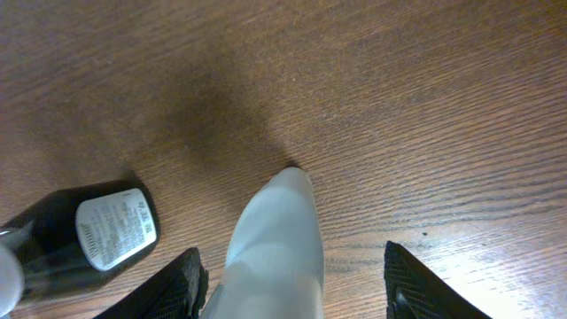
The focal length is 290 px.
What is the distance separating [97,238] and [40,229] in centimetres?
2.2

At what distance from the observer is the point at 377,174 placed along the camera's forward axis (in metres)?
0.18

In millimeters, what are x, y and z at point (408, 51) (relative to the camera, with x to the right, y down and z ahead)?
(76, -64, 171)

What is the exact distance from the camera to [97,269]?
13.2 cm

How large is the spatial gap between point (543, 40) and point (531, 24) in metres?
0.01

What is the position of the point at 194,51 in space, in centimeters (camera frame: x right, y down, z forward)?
(-5.5, -6.8, 18.4)

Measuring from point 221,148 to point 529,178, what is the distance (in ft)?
0.61

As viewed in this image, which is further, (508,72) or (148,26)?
(148,26)

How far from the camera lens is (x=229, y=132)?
18.4 centimetres

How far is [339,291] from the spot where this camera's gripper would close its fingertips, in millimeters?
108

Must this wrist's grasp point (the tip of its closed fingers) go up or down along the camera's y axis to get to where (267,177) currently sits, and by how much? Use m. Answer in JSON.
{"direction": "up", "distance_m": 0.023}

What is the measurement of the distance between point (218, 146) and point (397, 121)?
0.11 metres

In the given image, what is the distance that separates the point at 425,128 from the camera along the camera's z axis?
6.77 inches

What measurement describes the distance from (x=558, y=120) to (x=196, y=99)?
216 mm

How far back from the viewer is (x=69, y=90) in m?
0.19

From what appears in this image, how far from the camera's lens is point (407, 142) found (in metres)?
0.17

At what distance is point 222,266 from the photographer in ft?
0.62

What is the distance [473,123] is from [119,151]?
0.737 ft

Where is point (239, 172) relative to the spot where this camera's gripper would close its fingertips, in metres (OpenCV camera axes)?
(-0.026, -0.026, 0.090)

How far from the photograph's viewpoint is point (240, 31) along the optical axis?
0.18m

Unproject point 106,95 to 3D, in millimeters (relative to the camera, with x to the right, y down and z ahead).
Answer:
(-117, -42, 191)

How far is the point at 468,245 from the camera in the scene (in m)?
0.17

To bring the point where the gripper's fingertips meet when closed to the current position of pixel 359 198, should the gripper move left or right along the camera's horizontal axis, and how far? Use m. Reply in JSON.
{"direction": "right", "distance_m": 0.049}
